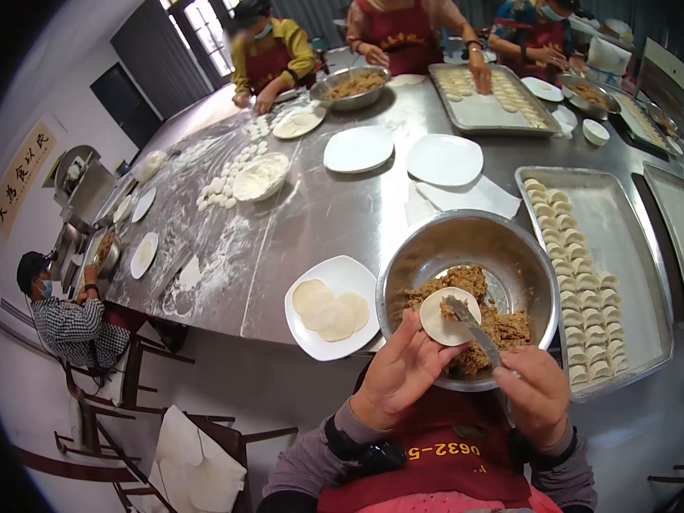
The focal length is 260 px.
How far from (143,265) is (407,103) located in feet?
3.361

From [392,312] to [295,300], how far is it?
18.7cm

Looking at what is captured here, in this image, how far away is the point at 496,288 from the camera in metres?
0.402

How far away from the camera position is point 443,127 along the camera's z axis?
0.626 m

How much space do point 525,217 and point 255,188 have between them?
2.116 ft

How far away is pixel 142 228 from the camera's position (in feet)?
2.764

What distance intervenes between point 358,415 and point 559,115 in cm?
88.9

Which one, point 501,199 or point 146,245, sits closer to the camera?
point 501,199

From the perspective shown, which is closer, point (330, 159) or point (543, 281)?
point (543, 281)

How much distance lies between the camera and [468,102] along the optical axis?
64.9 centimetres

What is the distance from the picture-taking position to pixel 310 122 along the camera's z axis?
760 millimetres

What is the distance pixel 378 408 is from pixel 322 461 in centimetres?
10.7

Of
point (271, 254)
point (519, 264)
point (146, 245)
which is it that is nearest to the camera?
point (519, 264)

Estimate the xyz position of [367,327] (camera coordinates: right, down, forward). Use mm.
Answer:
(43, 120, 432)

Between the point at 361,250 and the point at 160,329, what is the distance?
1.211m

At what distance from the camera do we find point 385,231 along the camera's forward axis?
0.516m

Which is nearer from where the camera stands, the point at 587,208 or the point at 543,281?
the point at 543,281

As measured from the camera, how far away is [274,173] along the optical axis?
2.066ft

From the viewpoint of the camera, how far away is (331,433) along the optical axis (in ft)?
0.841

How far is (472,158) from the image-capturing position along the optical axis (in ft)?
1.725

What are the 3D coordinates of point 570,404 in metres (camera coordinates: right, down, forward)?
(0.332, 0.221, 0.225)

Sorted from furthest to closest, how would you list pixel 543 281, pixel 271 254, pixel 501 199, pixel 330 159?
pixel 330 159 > pixel 271 254 > pixel 501 199 > pixel 543 281

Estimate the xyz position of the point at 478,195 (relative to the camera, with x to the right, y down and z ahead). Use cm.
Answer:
(28.8, -13.4, 49.2)
